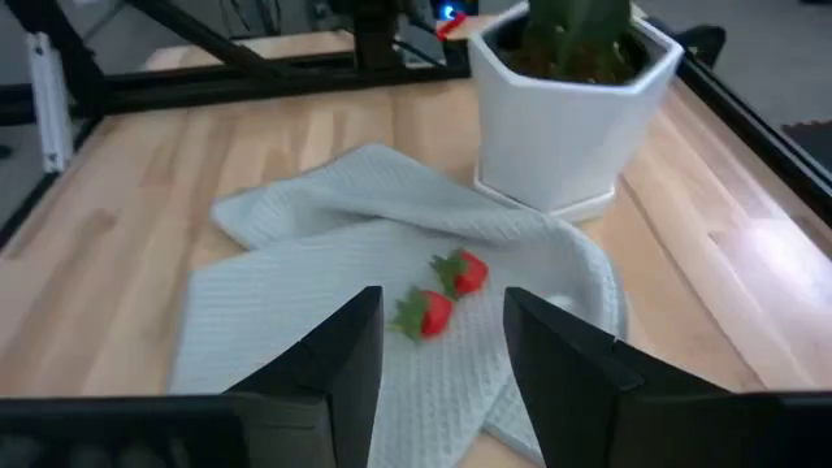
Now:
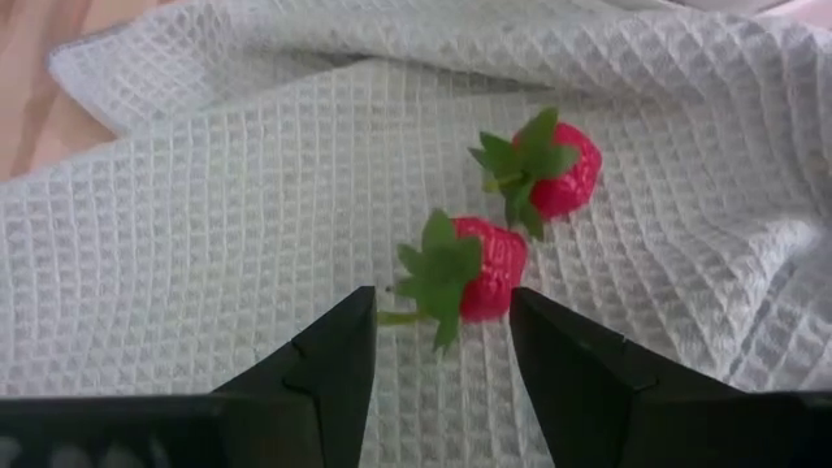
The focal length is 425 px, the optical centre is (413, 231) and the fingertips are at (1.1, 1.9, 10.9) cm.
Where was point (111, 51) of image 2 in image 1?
[248, 205]
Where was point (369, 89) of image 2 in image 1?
[382, 232]
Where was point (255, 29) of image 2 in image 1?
[326, 200]
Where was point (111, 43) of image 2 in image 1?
[245, 201]
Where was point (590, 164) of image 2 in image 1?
[481, 270]
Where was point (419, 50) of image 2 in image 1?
[406, 216]
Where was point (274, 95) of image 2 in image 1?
[336, 233]
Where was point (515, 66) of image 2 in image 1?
[450, 227]
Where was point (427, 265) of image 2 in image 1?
[408, 309]
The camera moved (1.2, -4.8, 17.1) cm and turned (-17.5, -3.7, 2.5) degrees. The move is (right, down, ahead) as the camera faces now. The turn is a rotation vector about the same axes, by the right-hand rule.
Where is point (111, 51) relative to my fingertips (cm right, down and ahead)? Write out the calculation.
Match in image 1: (248, 205)
Lens distortion: small
Corrected for the turn = (248, 205) rotated by (17.5, 3.7, -2.5) degrees = (266, 77)
Parallax in x = 266 − 111 = 155 px
Pixels from centre = 266 − 413 = -147 px
Depth = (focal length × move right − pixels from centre × move ahead) / parallax = (425 × 1.2 − (-147) × 17.1) / 155 = (510 − (-2513.7)) / 155 = 3023.7 / 155 = 19.5 cm
Right of the camera ≈ -14.1 cm
Down from the camera ≈ -8.4 cm
Offset = (right, down, depth) − fingertips = (-14.1, -8.4, 19.5) − (1.1, 1.9, 10.9) = (-15.2, -10.3, 8.6) cm
Would closing now pinch that exact spot? no
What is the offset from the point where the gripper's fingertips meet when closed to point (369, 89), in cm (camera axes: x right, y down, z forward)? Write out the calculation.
Match in image 1: (382, 232)
Lens distortion: small
Corrected for the turn = (382, 232) rotated by (17.5, 3.7, -2.5) degrees = (406, 99)
Parallax in x = 406 − 369 = 37 px
Pixels from centre = 406 − 413 = -7 px
Depth = (focal length × move right − pixels from centre × move ahead) / parallax = (425 × 1.2 − (-7) × 17.1) / 37 = (510 − (-119.7)) / 37 = 629.7 / 37 = 17.0 cm
Right of the camera = (x − centre x) × depth / focal length = (369 − 413) × 17.0 / 425 = -1.8 cm
Down from the camera = (y − centre y) × depth / focal length = (89 − 231) × 17.0 / 425 = -5.7 cm
Offset = (right, down, depth) − fingertips = (-1.8, -5.7, 17.0) − (1.1, 1.9, 10.9) = (-2.9, -7.6, 6.1) cm
Would closing now pinch that exact spot? no
